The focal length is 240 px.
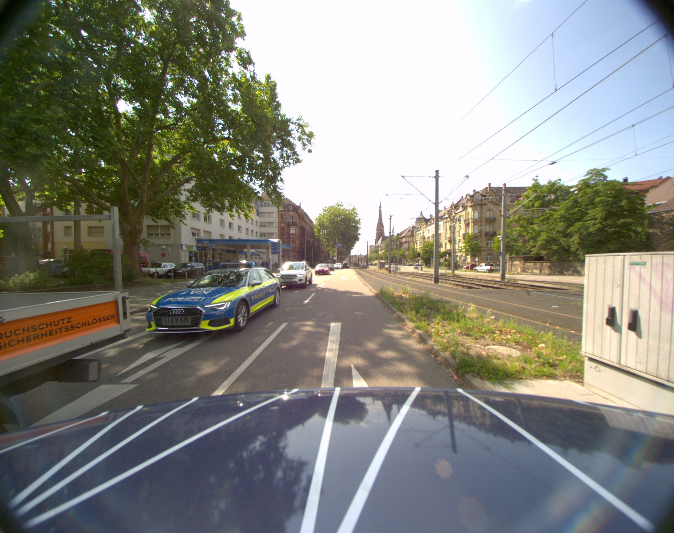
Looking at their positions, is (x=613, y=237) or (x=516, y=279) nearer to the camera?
(x=516, y=279)

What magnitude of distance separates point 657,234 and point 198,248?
5690 cm

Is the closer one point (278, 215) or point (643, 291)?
point (643, 291)

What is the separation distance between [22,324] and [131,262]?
59.2ft

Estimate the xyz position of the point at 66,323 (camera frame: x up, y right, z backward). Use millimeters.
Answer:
(-530, -2646, -2308)

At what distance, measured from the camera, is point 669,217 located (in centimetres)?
2435

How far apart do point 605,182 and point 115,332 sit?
41.8 m

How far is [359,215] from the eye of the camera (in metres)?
77.6

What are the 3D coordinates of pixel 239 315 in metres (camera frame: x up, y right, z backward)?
(-1.06, -2.27, -5.43)

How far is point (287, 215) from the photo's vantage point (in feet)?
213

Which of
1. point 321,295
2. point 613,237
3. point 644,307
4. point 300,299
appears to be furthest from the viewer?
point 613,237

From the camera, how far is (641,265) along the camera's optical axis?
25974mm

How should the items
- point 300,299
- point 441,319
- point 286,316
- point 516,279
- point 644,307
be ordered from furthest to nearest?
point 516,279, point 300,299, point 286,316, point 441,319, point 644,307

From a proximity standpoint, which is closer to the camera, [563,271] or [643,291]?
[643,291]

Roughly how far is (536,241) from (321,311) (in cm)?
3773

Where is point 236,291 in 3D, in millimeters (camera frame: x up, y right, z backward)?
(-553, -2528, -5852)

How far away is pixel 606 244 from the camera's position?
976 inches

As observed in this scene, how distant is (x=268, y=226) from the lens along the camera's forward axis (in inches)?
2520

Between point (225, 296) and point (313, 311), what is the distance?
3.24 meters

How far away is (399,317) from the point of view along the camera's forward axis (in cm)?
655

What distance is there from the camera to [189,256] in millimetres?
34484

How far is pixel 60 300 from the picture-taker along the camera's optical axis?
960cm

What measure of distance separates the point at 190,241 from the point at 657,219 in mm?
56502
